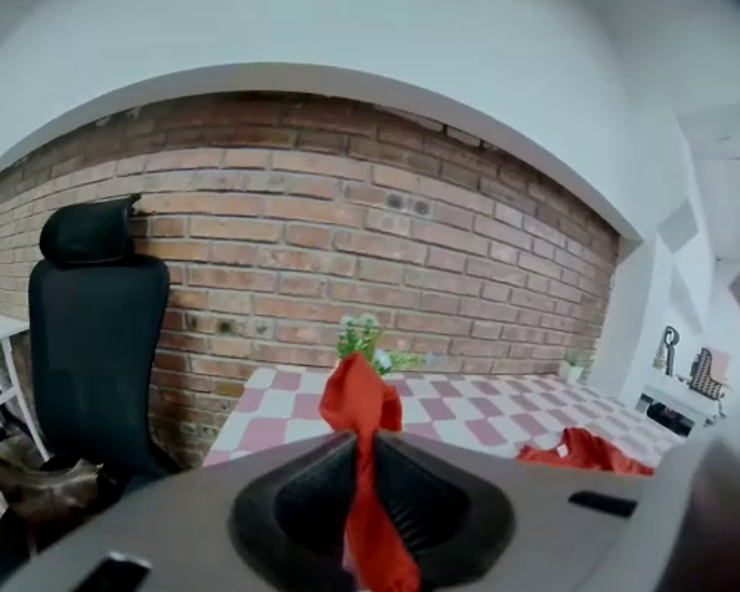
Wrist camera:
Estimate how far the spot at pixel 336,272 lies from the spot at pixel 291,324 in the physical scene. (Unit: cm)
16.8 cm
Estimate the camera's range to the spot at pixel 523,263. (Unit: cm)
64.3 cm
please estimate depth for the spot at pixel 336,272
(Unit: cm)
53.8 cm
Depth to the spot at pixel 291,324, please. (Unit: cm)
53.1 cm
distance from camera to the spot at pixel 439,143 (cm)?
54.4 cm
Tell me if the spot at pixel 242,403 is beyond 20 cm from the camera.
yes
